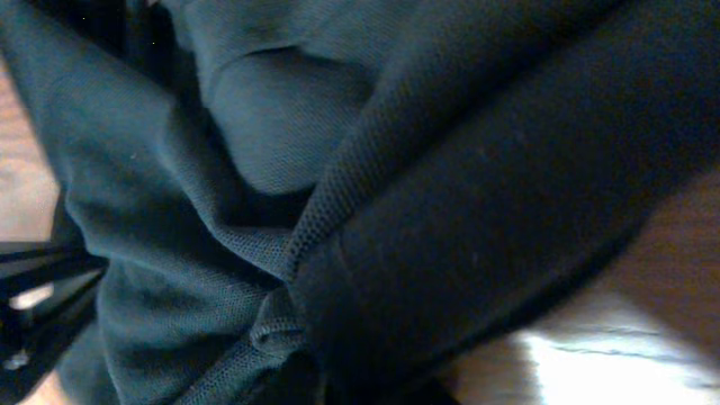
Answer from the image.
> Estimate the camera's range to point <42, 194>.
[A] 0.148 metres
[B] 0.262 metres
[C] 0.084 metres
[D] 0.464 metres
B
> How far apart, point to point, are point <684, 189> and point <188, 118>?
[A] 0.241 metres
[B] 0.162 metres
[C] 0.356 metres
B
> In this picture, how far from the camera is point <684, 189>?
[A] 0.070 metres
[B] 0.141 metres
A
